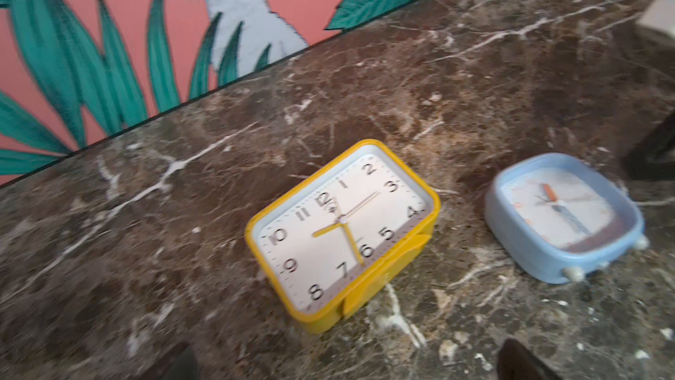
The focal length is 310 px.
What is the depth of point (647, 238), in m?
0.267
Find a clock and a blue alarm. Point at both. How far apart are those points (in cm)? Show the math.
Clock: pixel (332, 241), depth ≈ 25.5 cm
Blue alarm: pixel (564, 219), depth ≈ 24.0 cm
Gap in the image plane ≈ 18.2 cm
Depth gap = 25.5 − 24.0 = 1.5 cm
Straight-line distance = √(gap in the image plane² + depth gap²) = √(18.2² + 1.5²) = 18.3 cm
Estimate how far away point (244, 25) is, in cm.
41.0
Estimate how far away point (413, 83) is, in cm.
38.9
